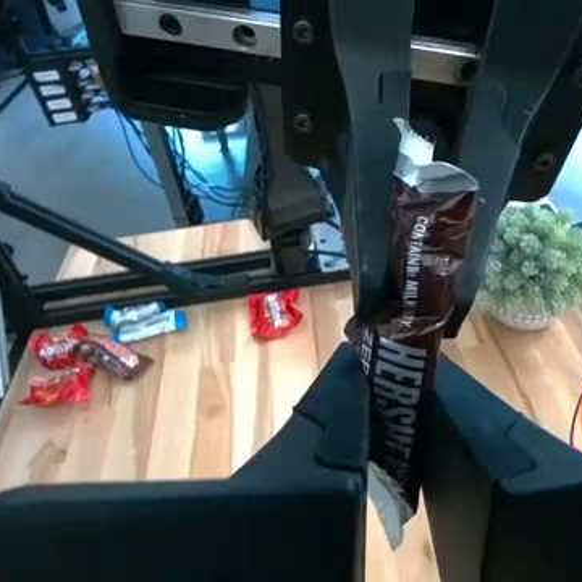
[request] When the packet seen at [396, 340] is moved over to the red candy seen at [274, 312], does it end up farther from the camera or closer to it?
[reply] farther
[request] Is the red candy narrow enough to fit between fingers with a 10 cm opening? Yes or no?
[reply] Yes.
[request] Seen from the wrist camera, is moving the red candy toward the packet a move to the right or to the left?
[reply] right
